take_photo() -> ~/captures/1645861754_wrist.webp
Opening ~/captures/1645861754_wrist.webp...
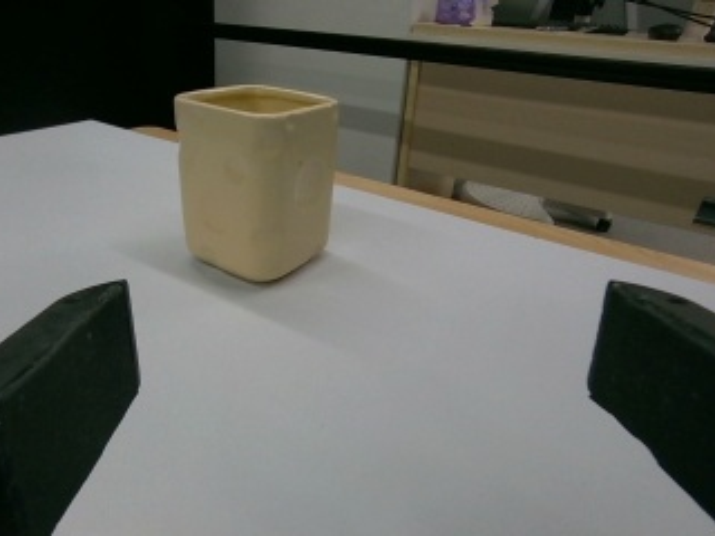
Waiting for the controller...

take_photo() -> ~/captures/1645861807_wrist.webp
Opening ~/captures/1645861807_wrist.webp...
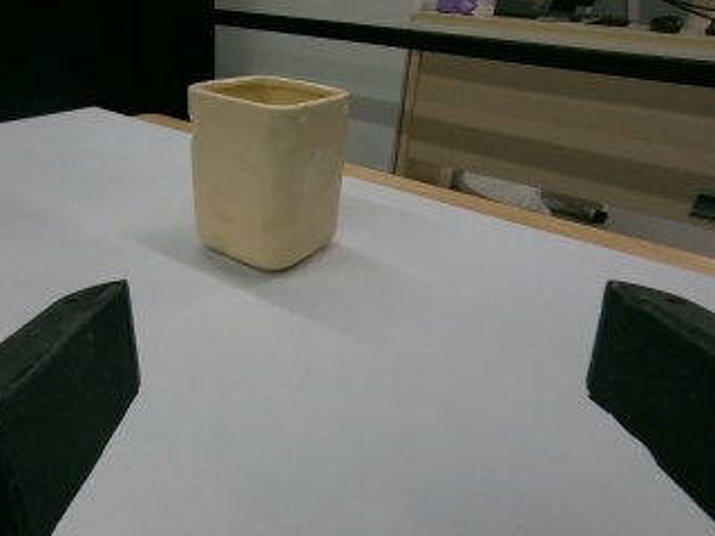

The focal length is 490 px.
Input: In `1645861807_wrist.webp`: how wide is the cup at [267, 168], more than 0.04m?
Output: Yes.
